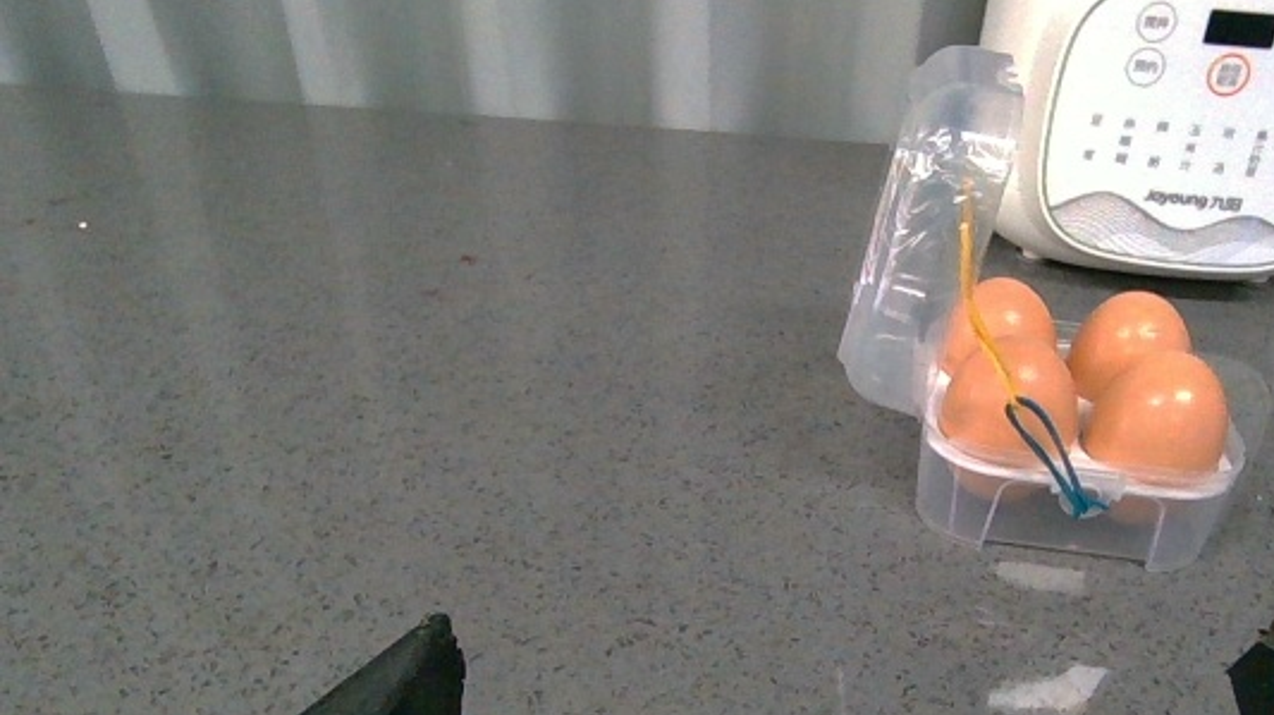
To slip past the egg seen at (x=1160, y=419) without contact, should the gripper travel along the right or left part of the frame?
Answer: left
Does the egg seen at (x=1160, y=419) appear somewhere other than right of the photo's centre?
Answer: no
